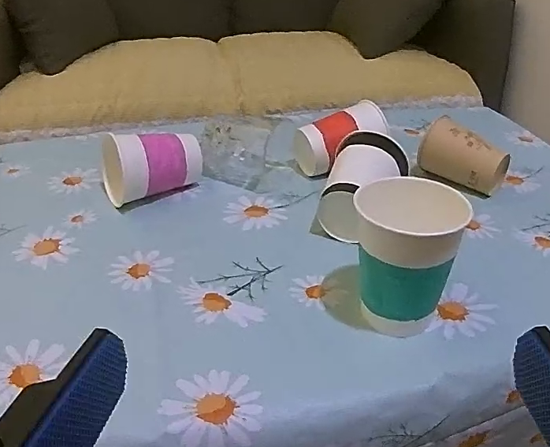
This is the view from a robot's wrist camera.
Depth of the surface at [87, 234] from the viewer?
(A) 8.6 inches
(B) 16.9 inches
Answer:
B
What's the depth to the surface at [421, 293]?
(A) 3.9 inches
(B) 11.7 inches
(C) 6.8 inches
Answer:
B
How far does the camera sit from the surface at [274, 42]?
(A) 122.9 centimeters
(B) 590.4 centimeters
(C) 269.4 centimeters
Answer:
A
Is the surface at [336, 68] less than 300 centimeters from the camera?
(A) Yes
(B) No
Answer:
A
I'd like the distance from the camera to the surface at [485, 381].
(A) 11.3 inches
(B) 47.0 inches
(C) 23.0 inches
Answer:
A
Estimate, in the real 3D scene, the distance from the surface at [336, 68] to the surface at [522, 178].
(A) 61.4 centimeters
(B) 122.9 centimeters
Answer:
A
